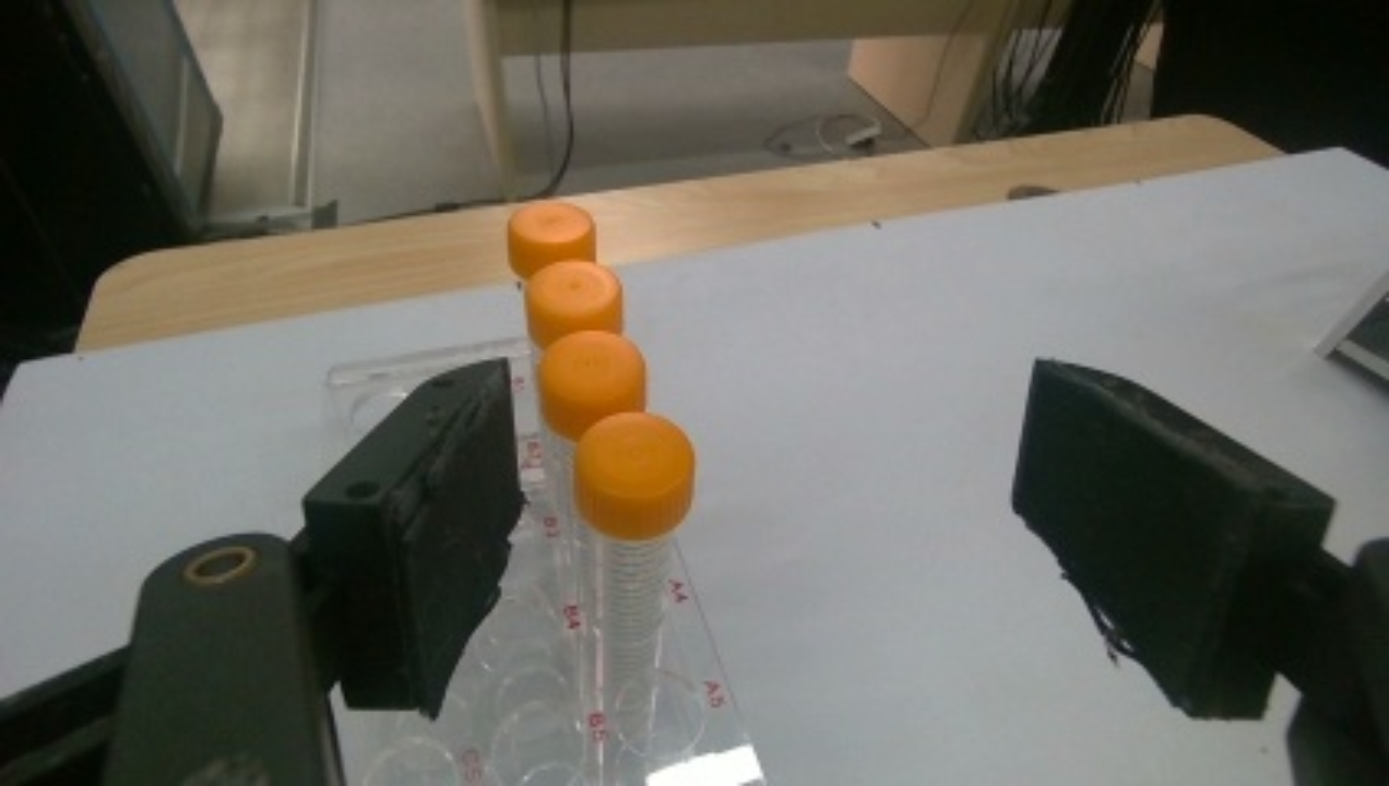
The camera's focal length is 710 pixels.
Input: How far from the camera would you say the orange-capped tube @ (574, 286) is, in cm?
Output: Around 15.1 cm.
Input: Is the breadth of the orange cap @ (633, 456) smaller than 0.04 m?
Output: Yep
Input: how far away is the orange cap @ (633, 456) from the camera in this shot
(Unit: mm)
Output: That's 120 mm.
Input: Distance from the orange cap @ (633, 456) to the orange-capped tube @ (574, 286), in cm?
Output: It comes to 4.8 cm.
